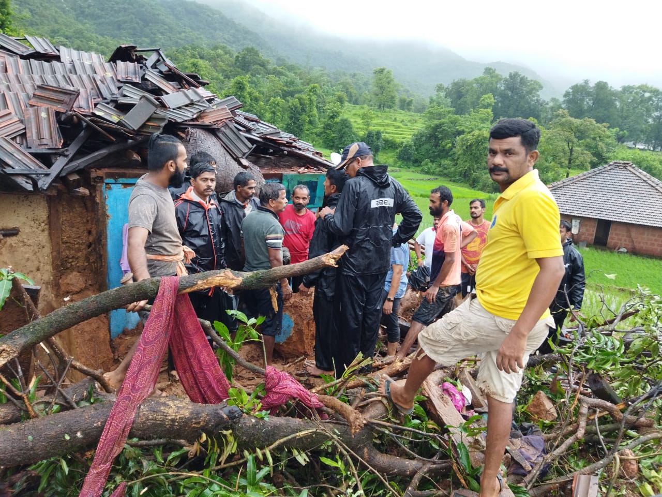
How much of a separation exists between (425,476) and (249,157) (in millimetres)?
4772

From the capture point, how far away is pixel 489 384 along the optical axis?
2.21m

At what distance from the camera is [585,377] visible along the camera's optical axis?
3018mm

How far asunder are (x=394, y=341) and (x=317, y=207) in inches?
115

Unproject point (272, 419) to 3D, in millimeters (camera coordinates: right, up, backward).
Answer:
(-303, -880, -2242)

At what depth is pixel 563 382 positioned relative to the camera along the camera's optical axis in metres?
3.42

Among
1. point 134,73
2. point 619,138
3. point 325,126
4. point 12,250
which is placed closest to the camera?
point 12,250

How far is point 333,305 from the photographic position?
3.78 meters

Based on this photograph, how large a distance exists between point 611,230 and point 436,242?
2218cm

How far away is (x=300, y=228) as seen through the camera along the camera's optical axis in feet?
15.2

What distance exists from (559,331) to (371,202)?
1897 millimetres

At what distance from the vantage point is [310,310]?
15.6 ft

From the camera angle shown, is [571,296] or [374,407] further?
[571,296]

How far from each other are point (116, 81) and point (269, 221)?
359cm

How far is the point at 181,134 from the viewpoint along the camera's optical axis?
191 inches

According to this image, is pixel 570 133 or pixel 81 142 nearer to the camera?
pixel 81 142

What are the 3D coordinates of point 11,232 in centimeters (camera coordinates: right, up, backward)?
(-288, 15, -392)

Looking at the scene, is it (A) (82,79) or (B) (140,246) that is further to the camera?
(A) (82,79)

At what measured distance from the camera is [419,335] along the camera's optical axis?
239 cm

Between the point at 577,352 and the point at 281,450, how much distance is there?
2308 millimetres

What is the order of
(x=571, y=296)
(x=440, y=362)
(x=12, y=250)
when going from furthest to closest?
1. (x=571, y=296)
2. (x=12, y=250)
3. (x=440, y=362)

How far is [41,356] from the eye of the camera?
3.65 meters

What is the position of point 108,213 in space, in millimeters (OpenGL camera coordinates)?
(-2193, 350, -4285)
